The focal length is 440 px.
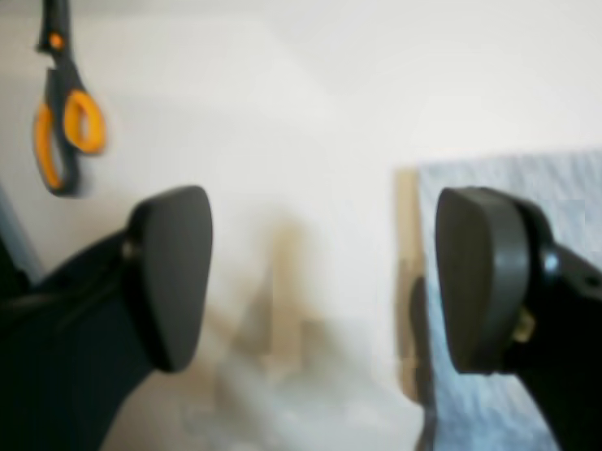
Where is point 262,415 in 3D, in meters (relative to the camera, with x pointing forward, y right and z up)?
(0.263, -0.023, -0.114)

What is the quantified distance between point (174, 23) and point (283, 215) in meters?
0.163

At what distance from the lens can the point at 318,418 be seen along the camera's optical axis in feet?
0.799

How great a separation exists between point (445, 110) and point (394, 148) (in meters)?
0.030

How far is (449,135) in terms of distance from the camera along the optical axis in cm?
20.6

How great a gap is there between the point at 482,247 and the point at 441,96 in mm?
149

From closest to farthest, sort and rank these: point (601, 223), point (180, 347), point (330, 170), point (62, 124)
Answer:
1. point (180, 347)
2. point (601, 223)
3. point (330, 170)
4. point (62, 124)

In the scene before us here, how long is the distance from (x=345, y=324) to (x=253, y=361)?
0.068 meters

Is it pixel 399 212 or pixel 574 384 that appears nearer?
pixel 574 384

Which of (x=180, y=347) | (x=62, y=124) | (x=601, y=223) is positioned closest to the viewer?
(x=180, y=347)

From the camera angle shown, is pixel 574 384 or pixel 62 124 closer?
pixel 574 384

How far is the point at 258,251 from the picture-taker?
26.6 centimetres

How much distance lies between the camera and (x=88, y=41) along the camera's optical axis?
36.3 cm

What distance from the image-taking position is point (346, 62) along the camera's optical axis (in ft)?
0.786

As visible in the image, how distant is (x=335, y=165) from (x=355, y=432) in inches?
5.68

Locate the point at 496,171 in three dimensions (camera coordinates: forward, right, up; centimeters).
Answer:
(19.3, 8.8, 2.4)

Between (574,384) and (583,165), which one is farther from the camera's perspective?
(583,165)

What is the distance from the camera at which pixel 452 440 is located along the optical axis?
0.202 meters

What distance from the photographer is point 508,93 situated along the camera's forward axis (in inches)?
7.51

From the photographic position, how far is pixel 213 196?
0.938 ft

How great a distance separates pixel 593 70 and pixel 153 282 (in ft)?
0.606

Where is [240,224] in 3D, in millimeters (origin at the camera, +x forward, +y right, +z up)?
(274, -36, 1)

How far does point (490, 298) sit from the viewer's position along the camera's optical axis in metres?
0.075
